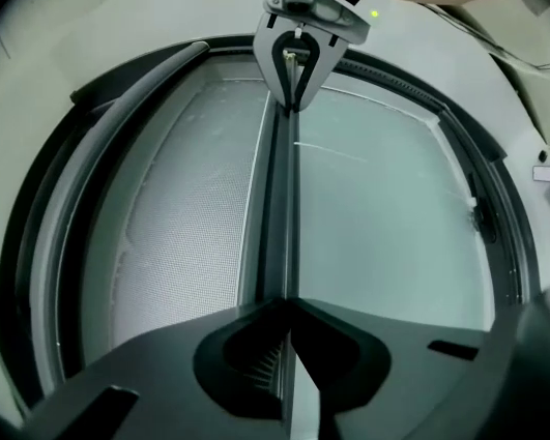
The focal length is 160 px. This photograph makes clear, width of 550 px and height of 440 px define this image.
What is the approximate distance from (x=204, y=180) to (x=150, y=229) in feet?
0.308

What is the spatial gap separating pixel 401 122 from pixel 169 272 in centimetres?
59.2

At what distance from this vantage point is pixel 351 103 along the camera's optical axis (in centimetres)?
31.5

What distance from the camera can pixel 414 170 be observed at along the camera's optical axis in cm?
24.4

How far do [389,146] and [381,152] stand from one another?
0.042m

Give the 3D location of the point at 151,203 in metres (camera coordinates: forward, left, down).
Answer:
(0.184, 0.168, -0.024)

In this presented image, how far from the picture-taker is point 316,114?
10.90 inches

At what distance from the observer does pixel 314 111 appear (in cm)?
28.1

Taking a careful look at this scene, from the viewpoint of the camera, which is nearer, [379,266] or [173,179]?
[379,266]

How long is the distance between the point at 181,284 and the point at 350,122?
40.0 centimetres

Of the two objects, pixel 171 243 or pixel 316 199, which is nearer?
pixel 171 243

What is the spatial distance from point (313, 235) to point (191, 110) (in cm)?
33.9

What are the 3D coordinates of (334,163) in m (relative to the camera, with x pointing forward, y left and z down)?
(0.229, -0.092, -0.091)

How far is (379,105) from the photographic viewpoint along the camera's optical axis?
33.7 centimetres

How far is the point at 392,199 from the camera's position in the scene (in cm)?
21.1

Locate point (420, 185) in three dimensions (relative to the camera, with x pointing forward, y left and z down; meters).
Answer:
(0.229, -0.278, -0.070)

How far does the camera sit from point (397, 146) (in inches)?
10.46

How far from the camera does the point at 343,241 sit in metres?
0.182

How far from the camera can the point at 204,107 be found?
0.271 m

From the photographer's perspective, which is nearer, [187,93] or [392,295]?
[392,295]

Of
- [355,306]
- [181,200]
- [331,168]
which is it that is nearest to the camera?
[355,306]

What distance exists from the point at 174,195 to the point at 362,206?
25.8 cm

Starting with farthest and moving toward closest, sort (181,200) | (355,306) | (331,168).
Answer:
(331,168) > (181,200) > (355,306)
